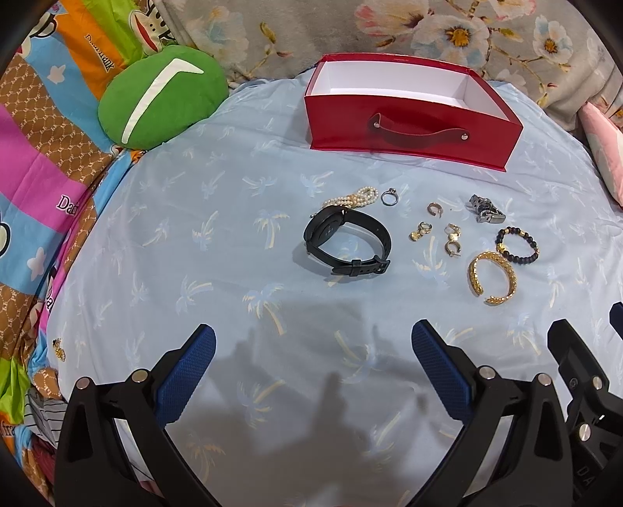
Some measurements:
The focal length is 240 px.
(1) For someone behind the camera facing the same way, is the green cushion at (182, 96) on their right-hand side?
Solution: No
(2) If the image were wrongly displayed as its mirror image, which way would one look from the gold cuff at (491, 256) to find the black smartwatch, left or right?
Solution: Right
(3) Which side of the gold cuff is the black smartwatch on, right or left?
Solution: Left
